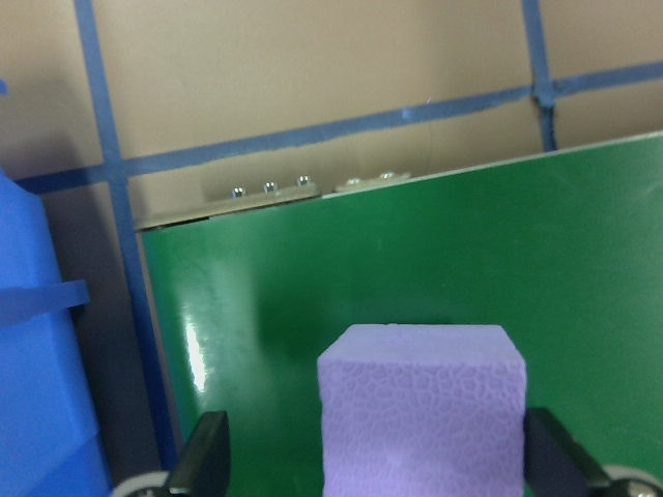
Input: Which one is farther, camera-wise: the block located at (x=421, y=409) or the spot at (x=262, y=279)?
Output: The spot at (x=262, y=279)
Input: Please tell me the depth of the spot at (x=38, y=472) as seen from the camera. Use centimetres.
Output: Around 20.7 cm
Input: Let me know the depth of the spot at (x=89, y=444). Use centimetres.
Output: Around 25.3 cm
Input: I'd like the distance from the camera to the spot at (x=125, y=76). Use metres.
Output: Around 0.267 m
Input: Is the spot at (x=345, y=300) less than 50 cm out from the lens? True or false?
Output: True
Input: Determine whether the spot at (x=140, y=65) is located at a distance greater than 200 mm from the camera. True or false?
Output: True
